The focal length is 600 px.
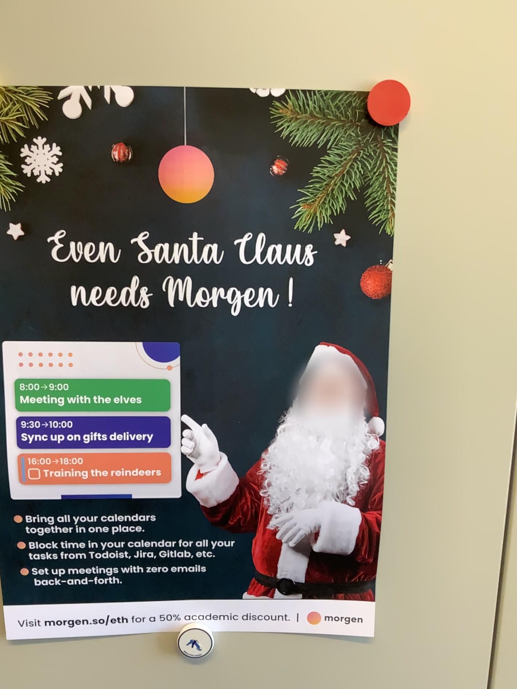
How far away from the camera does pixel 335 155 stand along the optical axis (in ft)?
1.37

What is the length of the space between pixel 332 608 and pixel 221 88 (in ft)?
1.35

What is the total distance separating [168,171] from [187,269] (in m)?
0.07

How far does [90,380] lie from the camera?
17.1 inches

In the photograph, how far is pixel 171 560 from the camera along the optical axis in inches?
18.7

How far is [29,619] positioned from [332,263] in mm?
371

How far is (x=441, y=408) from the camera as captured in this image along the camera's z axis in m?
0.46

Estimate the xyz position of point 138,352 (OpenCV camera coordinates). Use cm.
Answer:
(-9, 1, 43)

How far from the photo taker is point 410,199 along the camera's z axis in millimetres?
427

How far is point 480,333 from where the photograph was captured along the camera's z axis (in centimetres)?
45

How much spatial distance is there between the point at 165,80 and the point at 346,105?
13cm

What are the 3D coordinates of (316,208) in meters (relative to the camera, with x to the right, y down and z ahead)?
(0.04, -0.10, 0.42)

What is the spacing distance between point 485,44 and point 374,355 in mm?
229

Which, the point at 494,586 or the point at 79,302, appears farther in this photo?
the point at 494,586

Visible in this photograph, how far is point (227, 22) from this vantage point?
1.31ft

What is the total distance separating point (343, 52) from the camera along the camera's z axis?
41 centimetres

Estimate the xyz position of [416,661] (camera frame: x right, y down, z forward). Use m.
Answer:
(0.13, 0.27, 0.51)

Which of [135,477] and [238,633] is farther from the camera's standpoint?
[238,633]

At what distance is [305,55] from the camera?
0.41 m

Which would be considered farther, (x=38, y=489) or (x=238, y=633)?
(x=238, y=633)

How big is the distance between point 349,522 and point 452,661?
163 mm
